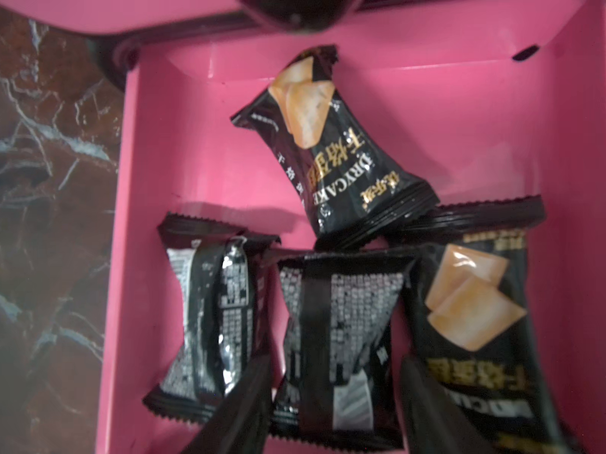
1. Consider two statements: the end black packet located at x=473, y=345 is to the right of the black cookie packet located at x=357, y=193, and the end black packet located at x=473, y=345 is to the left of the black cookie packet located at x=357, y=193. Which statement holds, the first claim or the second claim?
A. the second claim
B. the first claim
B
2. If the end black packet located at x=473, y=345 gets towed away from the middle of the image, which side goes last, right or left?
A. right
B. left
B
